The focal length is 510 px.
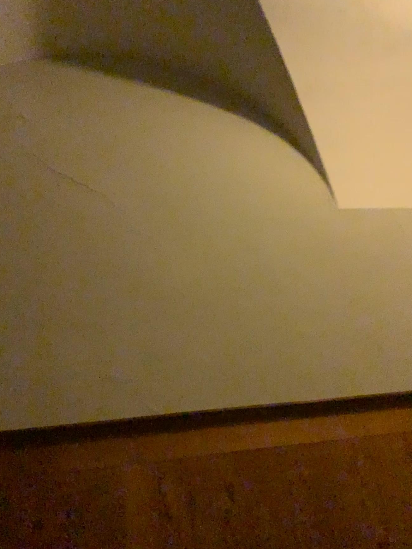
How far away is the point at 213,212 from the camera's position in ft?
9.10

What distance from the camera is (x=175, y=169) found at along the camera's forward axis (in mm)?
2880

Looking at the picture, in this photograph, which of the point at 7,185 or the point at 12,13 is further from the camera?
the point at 12,13

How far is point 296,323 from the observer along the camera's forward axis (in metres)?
2.52

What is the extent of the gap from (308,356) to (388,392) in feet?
1.34

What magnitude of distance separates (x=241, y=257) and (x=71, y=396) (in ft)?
3.57

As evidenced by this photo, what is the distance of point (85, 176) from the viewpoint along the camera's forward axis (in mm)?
2745

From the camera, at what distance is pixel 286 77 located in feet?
9.88

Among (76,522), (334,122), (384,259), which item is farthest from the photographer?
(334,122)

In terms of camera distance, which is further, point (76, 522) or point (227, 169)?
point (227, 169)

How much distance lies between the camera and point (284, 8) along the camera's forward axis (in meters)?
2.87

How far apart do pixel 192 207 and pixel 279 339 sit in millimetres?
866

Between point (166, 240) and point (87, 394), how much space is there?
2.86 ft

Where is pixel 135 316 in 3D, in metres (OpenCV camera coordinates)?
(-0.33, 0.20, 2.39)

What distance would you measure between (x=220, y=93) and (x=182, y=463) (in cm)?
229

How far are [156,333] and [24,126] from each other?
144 cm

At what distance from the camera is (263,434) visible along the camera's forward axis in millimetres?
2185

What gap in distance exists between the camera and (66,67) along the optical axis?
316 cm

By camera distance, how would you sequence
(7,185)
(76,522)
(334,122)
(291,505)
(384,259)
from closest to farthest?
1. (76,522)
2. (291,505)
3. (7,185)
4. (384,259)
5. (334,122)

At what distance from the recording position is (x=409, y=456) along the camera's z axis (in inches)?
88.4

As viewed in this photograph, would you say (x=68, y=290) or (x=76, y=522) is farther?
(x=68, y=290)

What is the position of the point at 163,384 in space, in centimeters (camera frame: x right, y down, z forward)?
(-19, 49, 226)

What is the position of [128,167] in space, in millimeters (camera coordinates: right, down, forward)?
(-435, -601, 2828)
